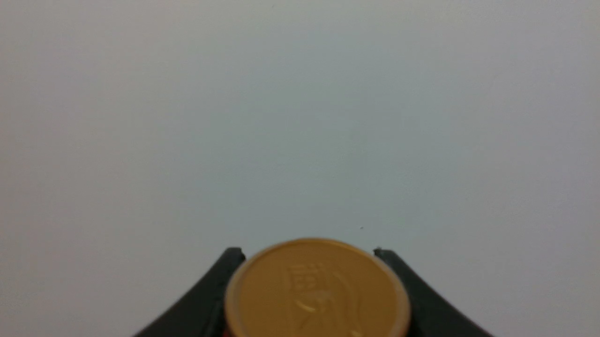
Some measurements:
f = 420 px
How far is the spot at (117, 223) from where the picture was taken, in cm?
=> 37.5 cm
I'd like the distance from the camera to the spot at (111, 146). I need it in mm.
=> 355 mm
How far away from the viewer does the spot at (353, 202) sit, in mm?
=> 371 mm
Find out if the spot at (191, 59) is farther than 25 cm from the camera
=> Yes
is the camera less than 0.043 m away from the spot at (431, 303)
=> No
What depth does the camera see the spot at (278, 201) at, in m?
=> 0.370 m
